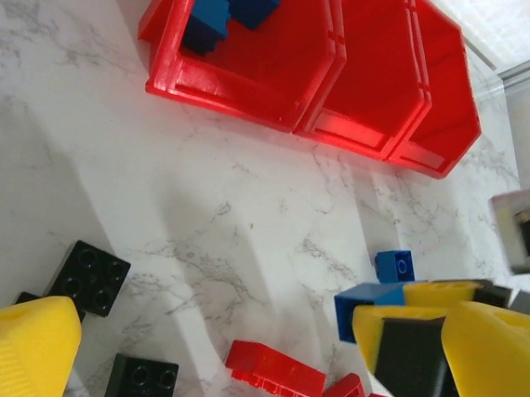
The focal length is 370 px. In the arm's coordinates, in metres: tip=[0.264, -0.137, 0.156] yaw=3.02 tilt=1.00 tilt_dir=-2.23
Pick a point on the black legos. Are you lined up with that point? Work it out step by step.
Black legos: at (90, 275)
Where the gripper would land, going straight down: (112, 312)
Error right in the image ≈ -0.013 m
Error up in the image ≈ 0.018 m
Image right, in the arm's axes = (cos(yaw), sin(yaw)) = (cos(3.02), sin(3.02)) = (-0.993, 0.121)
Image up, in the arm's axes = (-sin(yaw), cos(yaw)) = (-0.121, -0.993)
Move = error right × image right + error up × image up = -0.013 × (-0.993, 0.121) + 0.018 × (-0.121, -0.993) = (0.011, -0.019) m
New position = tip + move = (0.264, -0.137) + (0.011, -0.019) = (0.275, -0.156) m
Distance to move = √(0.011² + (-0.019)²) = 0.022 m
Lined up (within 0.02 m)? 0.022 ≥ 0.02, so no
